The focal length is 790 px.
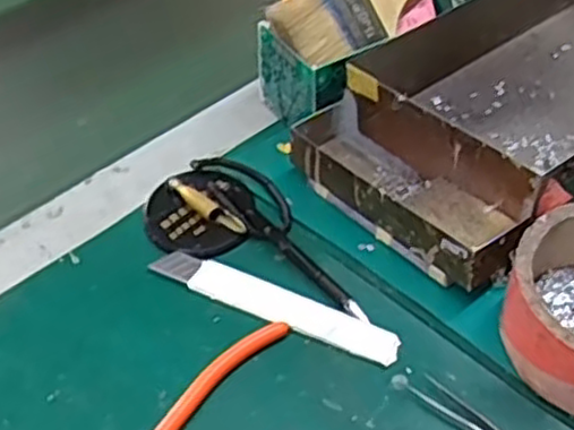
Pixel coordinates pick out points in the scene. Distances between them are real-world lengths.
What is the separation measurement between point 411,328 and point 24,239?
24.6 cm

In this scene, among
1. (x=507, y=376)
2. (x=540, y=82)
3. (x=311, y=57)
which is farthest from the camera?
(x=540, y=82)

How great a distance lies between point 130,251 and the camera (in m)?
0.497

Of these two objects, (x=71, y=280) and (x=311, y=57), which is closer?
(x=71, y=280)

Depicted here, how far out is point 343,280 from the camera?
47.0 centimetres

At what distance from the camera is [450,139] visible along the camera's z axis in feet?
1.547

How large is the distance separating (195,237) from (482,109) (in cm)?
23.2

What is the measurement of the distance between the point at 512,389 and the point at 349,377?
90mm

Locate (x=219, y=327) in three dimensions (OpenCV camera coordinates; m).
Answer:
(-0.038, 0.065, 0.455)

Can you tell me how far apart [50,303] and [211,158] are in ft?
0.456

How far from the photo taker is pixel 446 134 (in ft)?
1.546

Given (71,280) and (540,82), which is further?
(540,82)

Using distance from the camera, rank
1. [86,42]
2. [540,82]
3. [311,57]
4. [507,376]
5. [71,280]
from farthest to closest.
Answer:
1. [86,42]
2. [540,82]
3. [311,57]
4. [71,280]
5. [507,376]

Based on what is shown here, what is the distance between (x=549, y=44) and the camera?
2.020 ft

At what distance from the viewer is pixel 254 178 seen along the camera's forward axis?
20.88 inches

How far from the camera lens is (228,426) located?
41.0cm

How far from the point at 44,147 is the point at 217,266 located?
0.215 m

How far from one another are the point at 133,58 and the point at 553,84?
0.341 m

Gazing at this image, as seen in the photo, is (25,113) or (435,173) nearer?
(435,173)

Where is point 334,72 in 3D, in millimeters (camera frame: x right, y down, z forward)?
(32, -92, 525)

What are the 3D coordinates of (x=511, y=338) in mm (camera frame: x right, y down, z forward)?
(122, 68, 417)

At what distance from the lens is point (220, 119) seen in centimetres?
58.7

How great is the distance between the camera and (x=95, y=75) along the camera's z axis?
67.0cm
